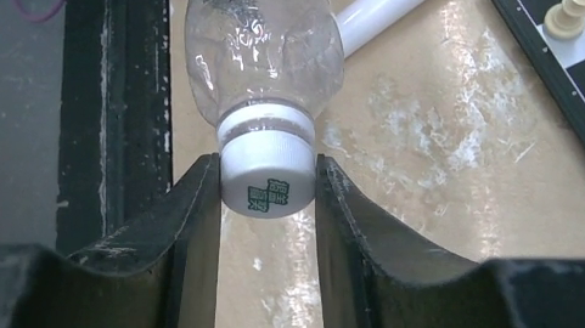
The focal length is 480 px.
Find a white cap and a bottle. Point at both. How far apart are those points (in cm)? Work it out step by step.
White cap: pixel (269, 165), depth ≈ 13.3 cm
Bottle: pixel (260, 29), depth ≈ 15.8 cm
Difference across the image ≈ 4.2 cm
Depth difference = 15.8 − 13.3 = 2.5 cm
Straight-line distance = √(difference across the image² + depth difference²) = √(4.2² + 2.5²) = 4.9 cm
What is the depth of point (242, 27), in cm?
16.0
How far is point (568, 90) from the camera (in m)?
0.324
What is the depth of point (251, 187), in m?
0.137
